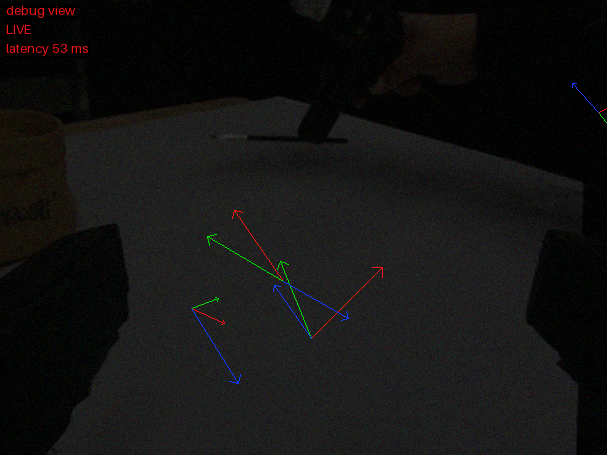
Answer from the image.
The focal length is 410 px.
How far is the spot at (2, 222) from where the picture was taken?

about 229 mm

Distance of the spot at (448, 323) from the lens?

about 263 mm

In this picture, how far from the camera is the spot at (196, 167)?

about 419 mm

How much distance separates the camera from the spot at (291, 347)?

about 223 mm

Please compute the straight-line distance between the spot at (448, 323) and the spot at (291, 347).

about 106 mm

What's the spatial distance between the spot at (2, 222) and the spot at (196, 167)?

about 208 mm

